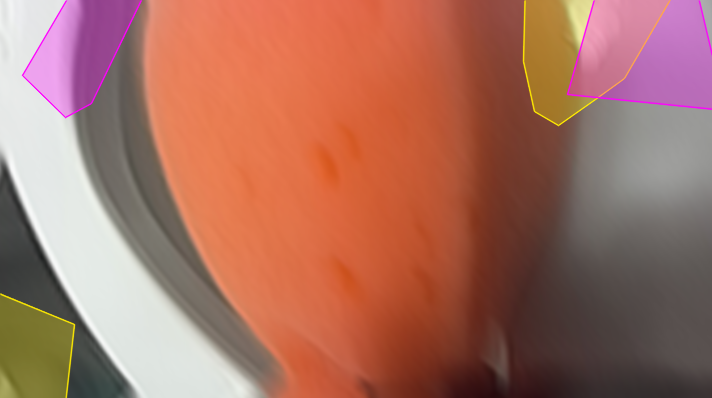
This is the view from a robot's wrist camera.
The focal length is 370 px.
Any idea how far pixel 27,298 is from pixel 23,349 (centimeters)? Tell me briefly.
The straight-line distance between pixel 27,298 and pixel 23,349 is 13.5 cm.
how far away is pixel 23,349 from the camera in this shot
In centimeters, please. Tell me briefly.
The camera sees pixel 23,349 at a depth of 71.4 cm.
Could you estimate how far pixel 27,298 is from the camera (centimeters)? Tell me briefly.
The z-distance from the camera to pixel 27,298 is 80.2 cm.
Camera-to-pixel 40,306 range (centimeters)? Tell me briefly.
Pixel 40,306 appears at a camera distance of 80.5 cm.
